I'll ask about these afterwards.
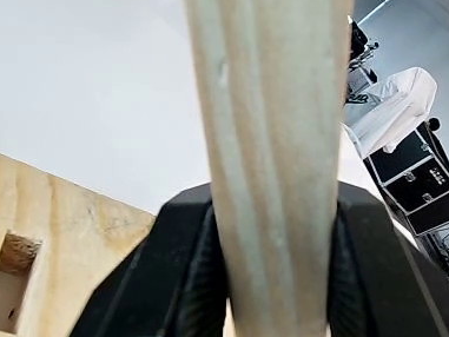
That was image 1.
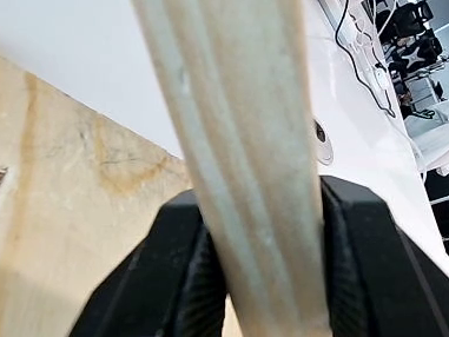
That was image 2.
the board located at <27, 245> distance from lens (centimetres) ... 9.9
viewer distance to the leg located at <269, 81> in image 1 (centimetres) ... 6.0
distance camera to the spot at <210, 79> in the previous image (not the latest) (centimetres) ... 6.1
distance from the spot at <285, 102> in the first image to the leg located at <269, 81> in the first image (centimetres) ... 0.5
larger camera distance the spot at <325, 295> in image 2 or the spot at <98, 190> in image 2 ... spot at <98, 190> in image 2
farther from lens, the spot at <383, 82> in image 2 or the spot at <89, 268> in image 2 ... spot at <383, 82> in image 2
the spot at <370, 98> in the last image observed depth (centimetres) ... 72.2
